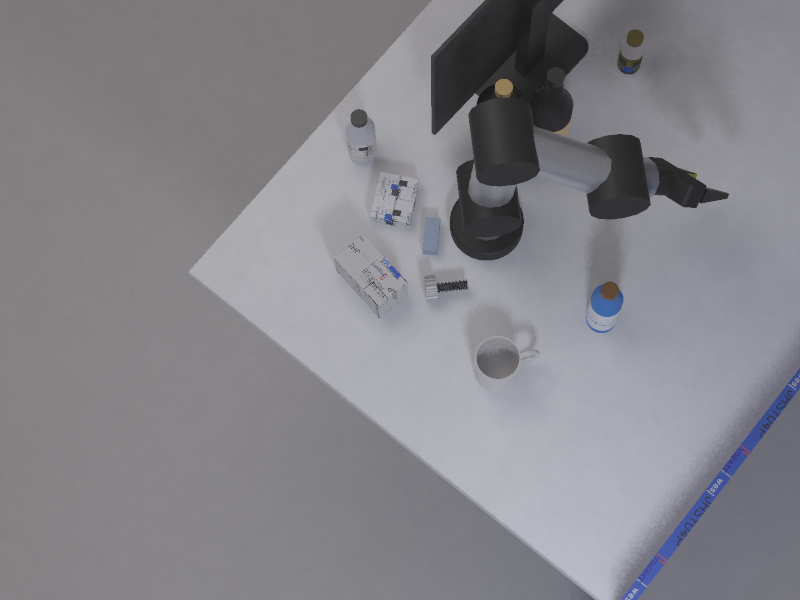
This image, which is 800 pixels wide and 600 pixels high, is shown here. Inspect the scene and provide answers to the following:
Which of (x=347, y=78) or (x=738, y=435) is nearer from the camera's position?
(x=738, y=435)

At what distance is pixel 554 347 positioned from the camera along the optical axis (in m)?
2.929

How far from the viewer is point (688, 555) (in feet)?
12.065

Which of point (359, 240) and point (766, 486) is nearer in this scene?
point (359, 240)

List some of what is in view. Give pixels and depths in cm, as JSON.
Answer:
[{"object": "bottle", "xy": [361, 138], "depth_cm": 293.1}]

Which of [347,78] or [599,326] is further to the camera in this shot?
[347,78]

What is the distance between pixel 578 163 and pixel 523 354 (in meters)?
0.382

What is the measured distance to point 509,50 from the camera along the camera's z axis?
2981mm

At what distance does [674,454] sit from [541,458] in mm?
231

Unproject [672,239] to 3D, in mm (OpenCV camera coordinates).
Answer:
(494, -110, 2986)

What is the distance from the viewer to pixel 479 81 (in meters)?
2.961

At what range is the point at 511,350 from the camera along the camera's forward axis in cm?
289.5

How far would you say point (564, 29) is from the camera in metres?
3.109

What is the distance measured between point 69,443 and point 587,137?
1.470 meters

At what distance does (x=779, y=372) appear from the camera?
290.6cm

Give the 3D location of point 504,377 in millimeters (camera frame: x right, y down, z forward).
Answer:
(184, 137, 2910)

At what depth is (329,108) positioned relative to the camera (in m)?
4.030

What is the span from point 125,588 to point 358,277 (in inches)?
46.17
